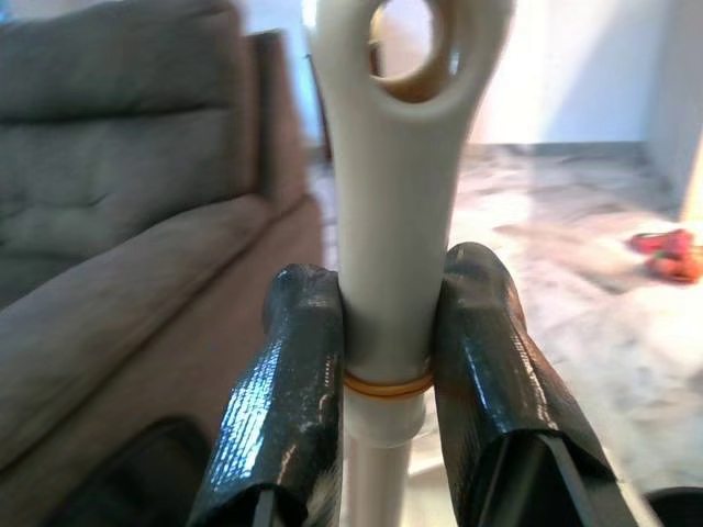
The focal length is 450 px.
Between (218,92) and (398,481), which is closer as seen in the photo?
(398,481)

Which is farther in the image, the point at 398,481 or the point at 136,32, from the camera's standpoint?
the point at 136,32

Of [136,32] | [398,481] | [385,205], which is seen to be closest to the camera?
[385,205]

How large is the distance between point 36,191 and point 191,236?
0.475 m

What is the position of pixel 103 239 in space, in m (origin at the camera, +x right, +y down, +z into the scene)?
(-0.510, -0.045, 0.913)

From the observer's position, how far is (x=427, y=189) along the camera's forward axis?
0.228ft

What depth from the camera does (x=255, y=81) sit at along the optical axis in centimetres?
89.6

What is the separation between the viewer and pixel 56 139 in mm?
939

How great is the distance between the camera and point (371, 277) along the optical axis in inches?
3.12

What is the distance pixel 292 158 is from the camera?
98.9 centimetres

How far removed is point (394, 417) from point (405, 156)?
0.197 feet

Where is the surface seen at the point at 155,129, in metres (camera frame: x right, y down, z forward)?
(-0.378, -0.253, 0.853)

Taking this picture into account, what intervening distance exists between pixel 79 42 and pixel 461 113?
101.2 cm

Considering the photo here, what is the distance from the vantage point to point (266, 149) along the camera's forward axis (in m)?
0.931

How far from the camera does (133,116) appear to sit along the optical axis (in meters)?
0.865

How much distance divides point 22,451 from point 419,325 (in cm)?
56.5

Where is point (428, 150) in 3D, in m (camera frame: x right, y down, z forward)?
(0.011, -0.016, 0.065)

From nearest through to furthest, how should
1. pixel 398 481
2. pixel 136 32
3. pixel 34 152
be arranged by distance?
1. pixel 398 481
2. pixel 136 32
3. pixel 34 152

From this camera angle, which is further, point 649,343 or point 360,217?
point 649,343

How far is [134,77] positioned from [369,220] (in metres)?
0.921

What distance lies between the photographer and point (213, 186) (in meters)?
0.858

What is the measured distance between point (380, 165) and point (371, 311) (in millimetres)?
29

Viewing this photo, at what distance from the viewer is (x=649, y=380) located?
104.6 centimetres
